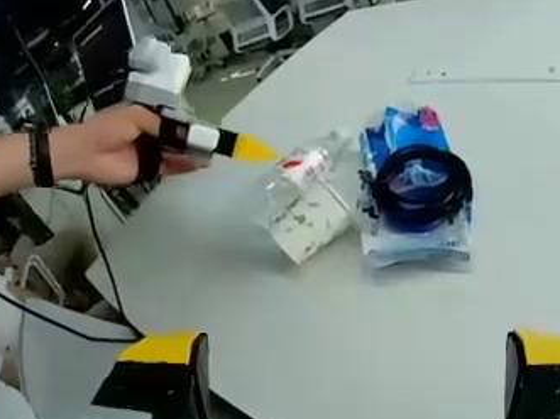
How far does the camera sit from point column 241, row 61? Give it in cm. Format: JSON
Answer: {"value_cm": 420.9}
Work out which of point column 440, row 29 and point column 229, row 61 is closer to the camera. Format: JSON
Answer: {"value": "point column 440, row 29"}
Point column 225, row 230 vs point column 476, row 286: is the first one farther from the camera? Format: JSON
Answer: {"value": true}
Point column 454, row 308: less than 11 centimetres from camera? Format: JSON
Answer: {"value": false}
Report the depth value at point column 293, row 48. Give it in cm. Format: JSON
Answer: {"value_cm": 330.3}
